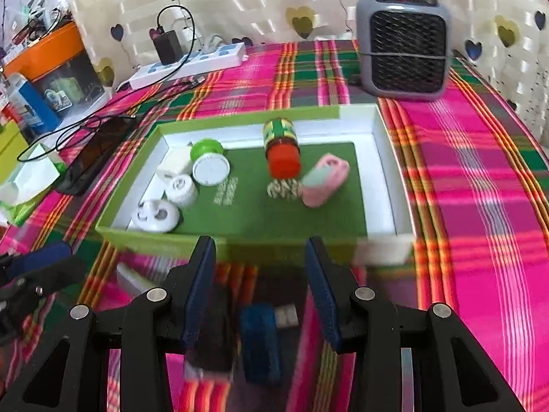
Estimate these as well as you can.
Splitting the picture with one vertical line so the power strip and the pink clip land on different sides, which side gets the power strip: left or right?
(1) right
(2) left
2
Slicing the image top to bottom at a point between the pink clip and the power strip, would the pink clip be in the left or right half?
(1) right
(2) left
1
